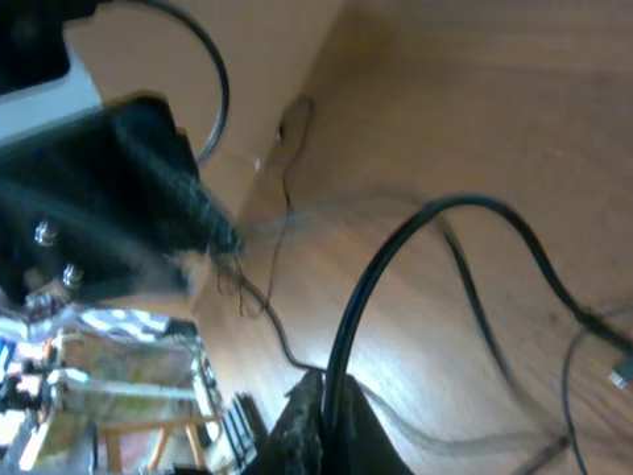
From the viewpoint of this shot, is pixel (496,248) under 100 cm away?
Yes
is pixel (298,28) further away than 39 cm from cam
Yes
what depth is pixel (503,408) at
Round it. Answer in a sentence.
The depth at pixel (503,408) is 37 cm.
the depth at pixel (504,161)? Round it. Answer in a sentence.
The camera is separated from pixel (504,161) by 45 cm.
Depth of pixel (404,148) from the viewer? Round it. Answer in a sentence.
The camera's distance to pixel (404,148) comes out to 58 cm.
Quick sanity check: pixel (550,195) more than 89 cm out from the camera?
No
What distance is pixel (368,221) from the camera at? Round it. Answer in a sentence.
The depth at pixel (368,221) is 60 cm.
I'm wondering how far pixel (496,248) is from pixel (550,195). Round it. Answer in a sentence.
In the real scene, pixel (550,195) and pixel (496,248) are separated by 7 cm, point to point.
